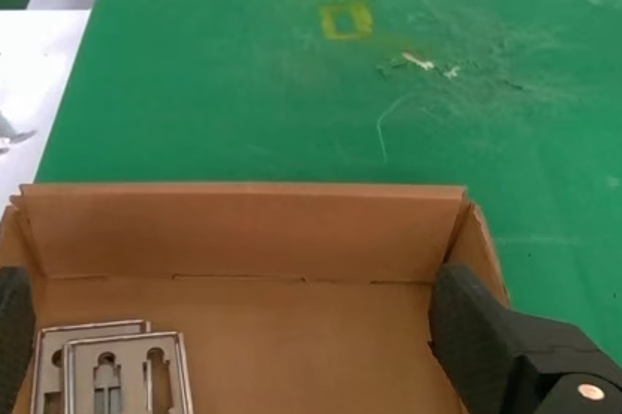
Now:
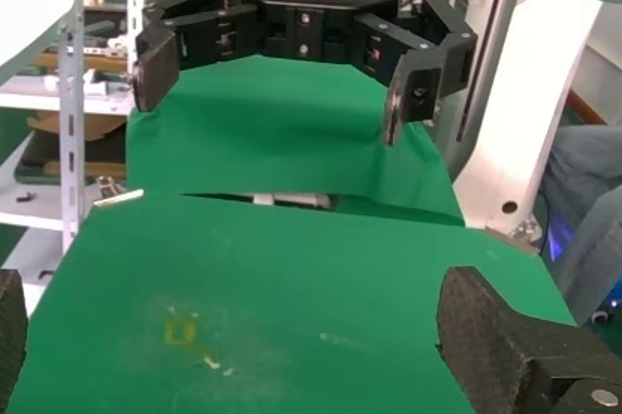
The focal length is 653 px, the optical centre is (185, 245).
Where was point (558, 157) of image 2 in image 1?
out of view
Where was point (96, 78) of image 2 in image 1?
out of view
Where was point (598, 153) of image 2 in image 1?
out of view
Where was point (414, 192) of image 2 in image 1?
out of view
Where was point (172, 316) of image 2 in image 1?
out of view
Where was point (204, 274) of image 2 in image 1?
out of view
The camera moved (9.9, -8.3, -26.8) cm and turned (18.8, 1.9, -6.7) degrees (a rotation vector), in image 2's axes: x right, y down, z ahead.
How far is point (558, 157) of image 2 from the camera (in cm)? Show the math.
Same point in image 1: out of view, so can't triangulate
Depth by eye ≈ 198.8 cm
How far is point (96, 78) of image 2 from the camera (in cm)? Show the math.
Same point in image 1: out of view, so can't triangulate
Depth by eye ≈ 158.9 cm
